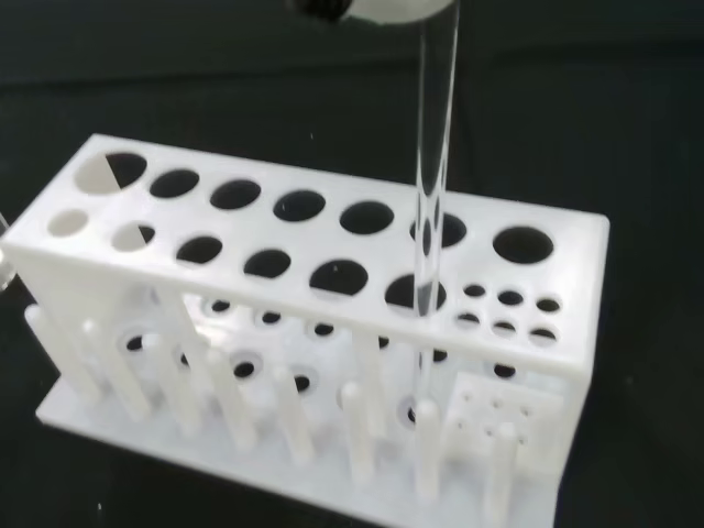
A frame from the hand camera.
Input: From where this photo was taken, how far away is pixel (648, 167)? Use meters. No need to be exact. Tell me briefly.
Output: From where the picture was taken, pixel (648, 167) is about 0.40m away.
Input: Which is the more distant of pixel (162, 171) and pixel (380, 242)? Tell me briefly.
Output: Seen from the camera, of pixel (162, 171) and pixel (380, 242) the further one is pixel (162, 171).
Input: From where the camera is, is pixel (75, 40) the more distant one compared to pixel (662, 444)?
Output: yes
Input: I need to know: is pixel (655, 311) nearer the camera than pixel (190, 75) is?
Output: yes
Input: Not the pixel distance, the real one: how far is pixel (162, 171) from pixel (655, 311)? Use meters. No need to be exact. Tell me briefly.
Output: The real-world distance between pixel (162, 171) and pixel (655, 311) is approximately 0.24m.
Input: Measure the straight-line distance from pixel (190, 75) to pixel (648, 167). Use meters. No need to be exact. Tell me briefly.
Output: The distance separating pixel (190, 75) and pixel (648, 167) is roughly 0.32m.
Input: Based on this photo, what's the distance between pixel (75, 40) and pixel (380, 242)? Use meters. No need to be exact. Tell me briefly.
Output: The direct distance between pixel (75, 40) and pixel (380, 242) works out to 0.41m.
